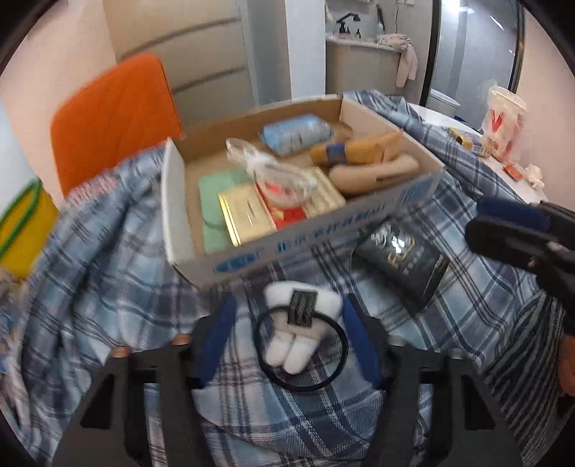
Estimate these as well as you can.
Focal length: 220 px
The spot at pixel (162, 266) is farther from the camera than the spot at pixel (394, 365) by 0.100 meters.
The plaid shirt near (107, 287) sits 0.150 meters from the camera.
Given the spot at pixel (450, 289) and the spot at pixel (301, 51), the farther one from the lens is the spot at pixel (301, 51).
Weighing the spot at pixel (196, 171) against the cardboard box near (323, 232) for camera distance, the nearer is the cardboard box near (323, 232).
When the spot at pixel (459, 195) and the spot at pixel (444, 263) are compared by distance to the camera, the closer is the spot at pixel (444, 263).
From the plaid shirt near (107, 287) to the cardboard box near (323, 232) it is 0.195 meters.
